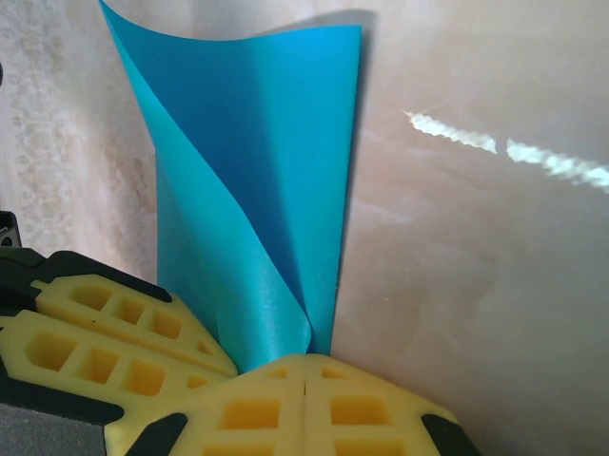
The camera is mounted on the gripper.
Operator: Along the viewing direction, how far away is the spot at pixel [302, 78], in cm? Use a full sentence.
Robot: Along the camera's viewing axis, the spot at pixel [302, 78] is 7.8cm out.
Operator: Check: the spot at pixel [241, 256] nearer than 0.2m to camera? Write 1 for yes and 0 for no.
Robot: 1
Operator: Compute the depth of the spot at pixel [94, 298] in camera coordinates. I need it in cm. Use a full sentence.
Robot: The spot at pixel [94, 298] appears at a camera distance of 11.2cm.
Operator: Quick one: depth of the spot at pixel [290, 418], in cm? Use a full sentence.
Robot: The estimated depth of the spot at pixel [290, 418] from the camera is 6.2cm.
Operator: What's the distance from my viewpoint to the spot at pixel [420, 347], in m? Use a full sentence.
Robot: The spot at pixel [420, 347] sits 0.073m from the camera.
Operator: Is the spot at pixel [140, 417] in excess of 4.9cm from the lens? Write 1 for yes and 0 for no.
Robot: 1
